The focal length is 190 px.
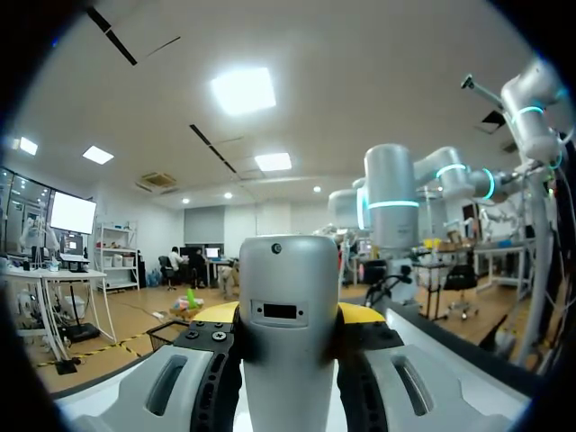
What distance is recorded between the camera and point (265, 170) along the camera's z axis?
3.79m

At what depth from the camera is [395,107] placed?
1.87 metres

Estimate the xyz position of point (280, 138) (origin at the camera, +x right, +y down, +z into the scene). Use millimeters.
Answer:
(-186, -1285, 2692)

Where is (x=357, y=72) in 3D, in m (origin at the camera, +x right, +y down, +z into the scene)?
(0.668, -1.545, 1.421)

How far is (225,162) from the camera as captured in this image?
3.27 meters

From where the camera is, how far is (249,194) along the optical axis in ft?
16.04

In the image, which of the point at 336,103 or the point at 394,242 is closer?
the point at 394,242

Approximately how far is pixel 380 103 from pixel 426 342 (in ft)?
8.19

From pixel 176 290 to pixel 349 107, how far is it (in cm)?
516.7

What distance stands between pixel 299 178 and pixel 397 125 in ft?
7.97

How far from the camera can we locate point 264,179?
415.9cm

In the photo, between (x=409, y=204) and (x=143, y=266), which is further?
(x=143, y=266)

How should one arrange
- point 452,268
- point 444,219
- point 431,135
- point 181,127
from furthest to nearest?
point 444,219 → point 431,135 → point 181,127 → point 452,268

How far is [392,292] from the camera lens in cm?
27.3

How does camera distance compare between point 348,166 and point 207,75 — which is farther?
point 348,166

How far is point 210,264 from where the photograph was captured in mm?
4888

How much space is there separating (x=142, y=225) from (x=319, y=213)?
4970mm

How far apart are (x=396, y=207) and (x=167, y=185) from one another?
4.92 m

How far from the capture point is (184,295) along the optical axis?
11.511ft

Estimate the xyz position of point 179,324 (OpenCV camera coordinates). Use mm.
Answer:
(-197, 177, 255)

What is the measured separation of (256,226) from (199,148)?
9.412 feet

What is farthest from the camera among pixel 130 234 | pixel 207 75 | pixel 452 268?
pixel 130 234

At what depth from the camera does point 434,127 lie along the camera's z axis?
6.809 ft
